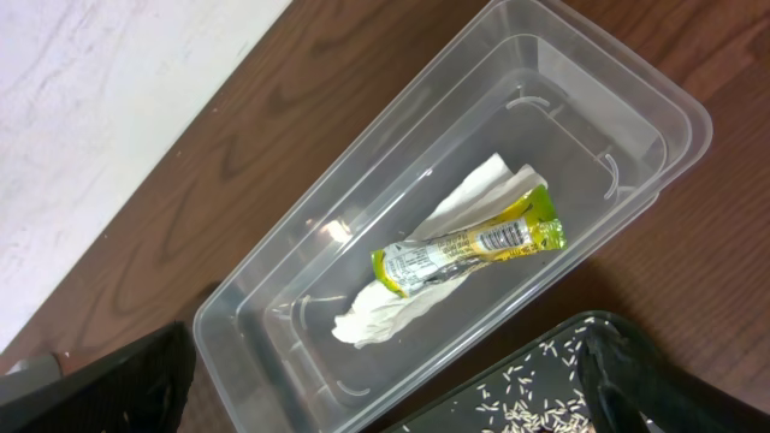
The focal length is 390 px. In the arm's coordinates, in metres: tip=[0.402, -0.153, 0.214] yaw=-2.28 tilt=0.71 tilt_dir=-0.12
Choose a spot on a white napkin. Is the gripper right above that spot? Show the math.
White napkin: at (380, 313)
Going straight down, the gripper lands at: (509, 300)
Gap right in the picture: about -0.095 m
Gap up in the picture: about -0.012 m
Picture right, in the arm's axes = (cos(yaw), sin(yaw)) = (cos(-2.28), sin(-2.28)) = (-0.651, -0.759)
Picture up, in the arm's axes = (-sin(yaw), cos(yaw)) = (0.759, -0.651)
Move = gap right * picture right + gap up * picture up = -0.095 * (-0.651, -0.759) + (-0.012) * (0.759, -0.651) = (0.053, 0.080) m
Target = tip + move = (0.402, -0.153) + (0.053, 0.080) = (0.455, -0.073) m
Length of the move = sqrt(0.053^2 + 0.080^2) = 0.096 m
Lined up (within 0.02 m)? 0.096 >= 0.02, so no
